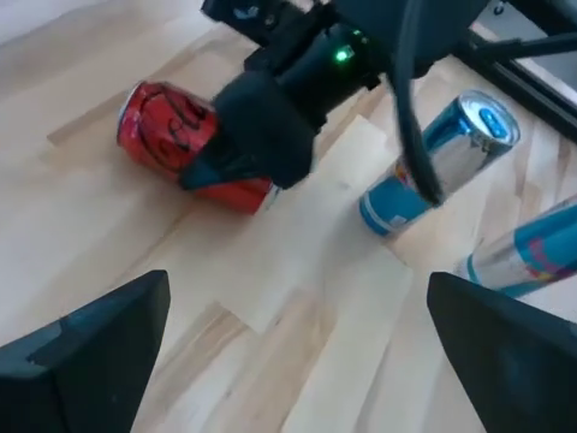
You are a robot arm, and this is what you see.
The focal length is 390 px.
From the lens, point (15, 90) is about 29 centimeters away.
The picture puts point (39, 98) at a depth of 30 centimeters.
The distance from the camera to point (372, 414) comes out to 28 centimeters.
Relative to the camera, point (161, 304) sits at a depth of 10 centimeters.
Relative to the camera, point (504, 362) sits at a depth of 8 centimeters.
From the viewpoint of this photo, point (236, 200) is 30 centimeters away.
The distance between the lens and point (438, 106) is 53 centimeters.
